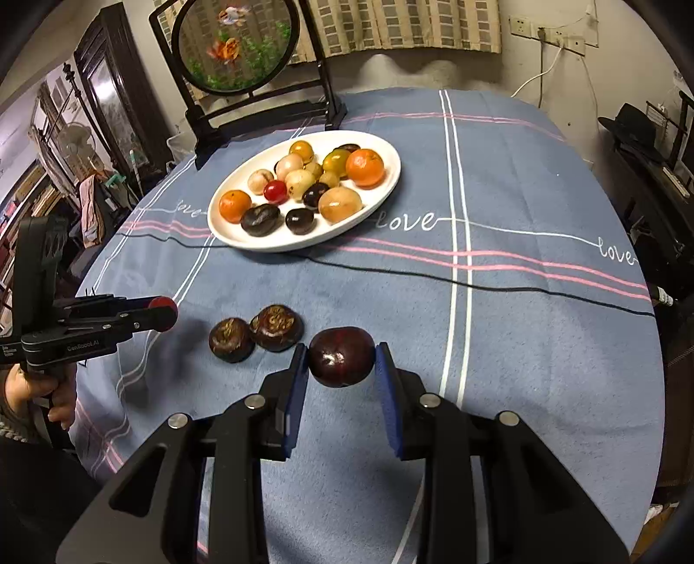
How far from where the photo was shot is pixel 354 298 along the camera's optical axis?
0.23 meters

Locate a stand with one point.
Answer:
(237, 48)

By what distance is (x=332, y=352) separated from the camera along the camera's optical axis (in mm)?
118

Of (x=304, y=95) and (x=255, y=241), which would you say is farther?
(x=304, y=95)

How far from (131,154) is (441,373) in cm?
201.3

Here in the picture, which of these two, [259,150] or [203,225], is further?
[259,150]

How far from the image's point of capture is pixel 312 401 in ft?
0.60

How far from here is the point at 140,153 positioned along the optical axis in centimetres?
119.3

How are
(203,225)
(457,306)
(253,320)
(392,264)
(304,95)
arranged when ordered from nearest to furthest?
1. (457,306)
2. (253,320)
3. (392,264)
4. (203,225)
5. (304,95)

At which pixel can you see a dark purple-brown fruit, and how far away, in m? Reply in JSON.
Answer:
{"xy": [342, 357], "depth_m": 0.117}

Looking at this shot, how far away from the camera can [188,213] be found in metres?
0.39

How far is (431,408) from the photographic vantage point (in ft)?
0.23

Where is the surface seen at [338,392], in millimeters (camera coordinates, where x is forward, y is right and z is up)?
(182, -4, -79)

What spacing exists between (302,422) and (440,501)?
154 mm

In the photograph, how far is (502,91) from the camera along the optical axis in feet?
2.36

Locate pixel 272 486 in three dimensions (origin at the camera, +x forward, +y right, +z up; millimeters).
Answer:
(147, -52, -148)

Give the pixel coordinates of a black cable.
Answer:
[499,290]

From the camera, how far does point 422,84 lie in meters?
0.84

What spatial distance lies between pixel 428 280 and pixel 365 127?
349 mm

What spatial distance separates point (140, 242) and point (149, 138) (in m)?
1.35
